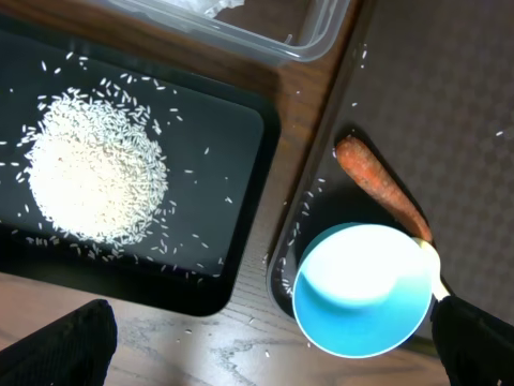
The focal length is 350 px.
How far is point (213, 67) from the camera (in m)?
0.290
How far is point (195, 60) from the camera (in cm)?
28.8
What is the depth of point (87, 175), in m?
0.294
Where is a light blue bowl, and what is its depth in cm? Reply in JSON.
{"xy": [360, 296], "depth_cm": 33.4}
